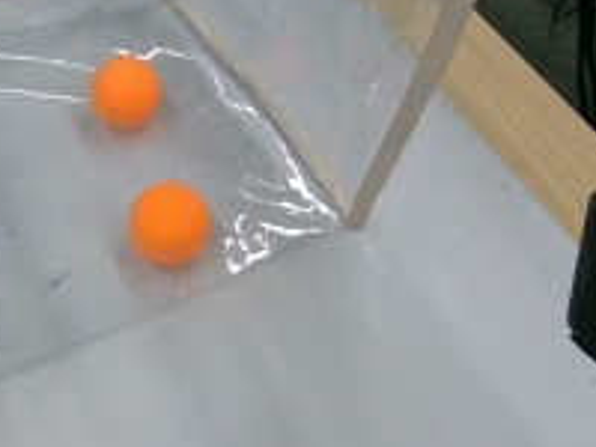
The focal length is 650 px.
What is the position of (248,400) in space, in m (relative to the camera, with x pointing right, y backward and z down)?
(-0.023, -0.303, 0.081)

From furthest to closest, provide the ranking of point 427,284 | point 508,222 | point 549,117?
point 549,117 → point 508,222 → point 427,284

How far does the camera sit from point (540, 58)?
4.658ft

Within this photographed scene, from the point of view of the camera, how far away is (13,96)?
35.5cm

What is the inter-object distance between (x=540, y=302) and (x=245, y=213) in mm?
162

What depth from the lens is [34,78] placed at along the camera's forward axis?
0.363m

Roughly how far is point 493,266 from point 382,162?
0.325 ft

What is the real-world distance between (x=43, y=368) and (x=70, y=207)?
85 millimetres

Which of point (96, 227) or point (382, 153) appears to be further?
point (96, 227)

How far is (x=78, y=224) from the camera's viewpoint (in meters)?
0.326

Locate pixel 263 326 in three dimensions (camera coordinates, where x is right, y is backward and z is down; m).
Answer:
(-0.018, -0.322, 0.050)

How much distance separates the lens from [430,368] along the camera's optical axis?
0.329 m

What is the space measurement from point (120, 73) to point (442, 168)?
0.194 metres

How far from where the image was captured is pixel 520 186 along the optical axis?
0.398 meters

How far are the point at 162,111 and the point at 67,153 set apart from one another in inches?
2.39

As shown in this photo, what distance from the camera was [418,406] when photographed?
0.319 meters

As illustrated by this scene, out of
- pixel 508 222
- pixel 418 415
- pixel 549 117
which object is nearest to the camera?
pixel 418 415

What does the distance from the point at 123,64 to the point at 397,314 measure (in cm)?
20.0

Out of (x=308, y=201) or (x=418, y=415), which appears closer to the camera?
(x=418, y=415)

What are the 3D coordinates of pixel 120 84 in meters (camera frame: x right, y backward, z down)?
(-0.098, -0.346, -0.077)

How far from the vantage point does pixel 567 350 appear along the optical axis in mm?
350

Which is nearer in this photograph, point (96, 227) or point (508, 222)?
point (96, 227)

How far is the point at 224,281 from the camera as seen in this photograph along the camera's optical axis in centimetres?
32.9
